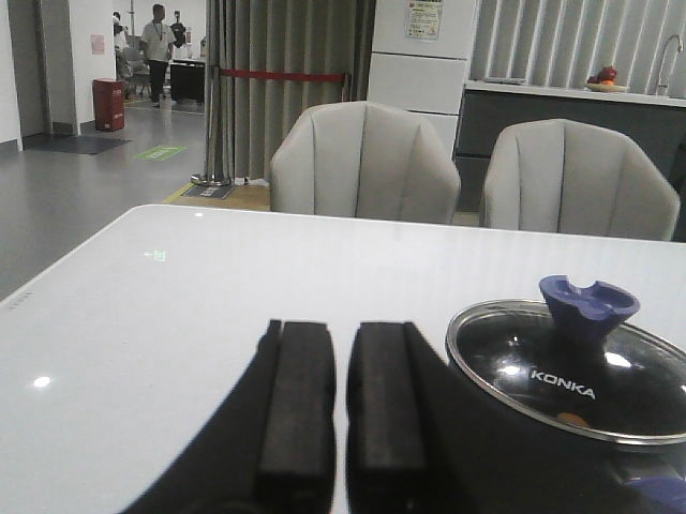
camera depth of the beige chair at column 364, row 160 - 55.4 inches.
